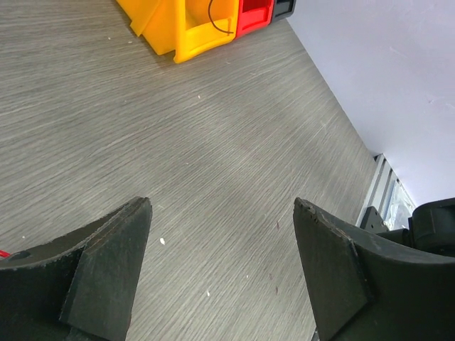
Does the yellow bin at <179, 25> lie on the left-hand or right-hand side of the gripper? Going by the photo, left.
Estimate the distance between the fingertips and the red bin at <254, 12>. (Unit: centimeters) I'd put it at 35.7 centimeters.
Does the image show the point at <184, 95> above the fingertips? Yes.
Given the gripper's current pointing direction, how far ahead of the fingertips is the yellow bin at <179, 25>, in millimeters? About 194 millimeters.
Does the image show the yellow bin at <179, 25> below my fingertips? No.
